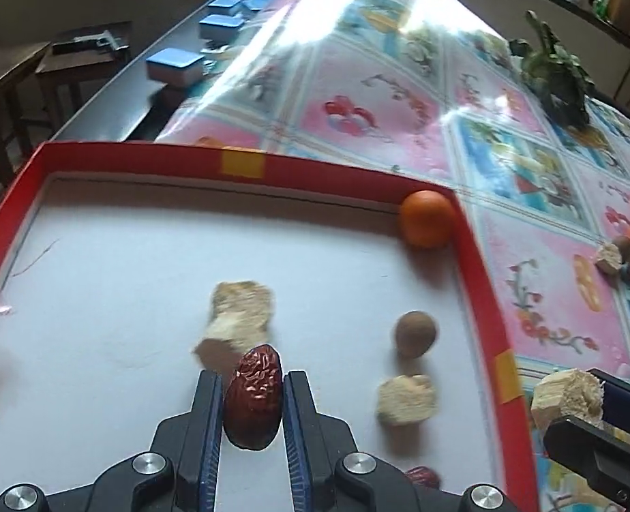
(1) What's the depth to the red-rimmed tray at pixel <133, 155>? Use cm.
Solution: 22.7 cm
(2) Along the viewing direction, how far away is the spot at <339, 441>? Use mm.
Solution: 88 mm
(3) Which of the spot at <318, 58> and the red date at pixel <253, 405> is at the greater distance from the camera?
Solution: the spot at <318, 58>
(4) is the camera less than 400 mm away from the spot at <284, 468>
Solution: yep
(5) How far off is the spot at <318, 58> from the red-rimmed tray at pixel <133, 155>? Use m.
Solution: 0.198 m
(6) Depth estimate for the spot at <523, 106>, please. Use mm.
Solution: 473 mm
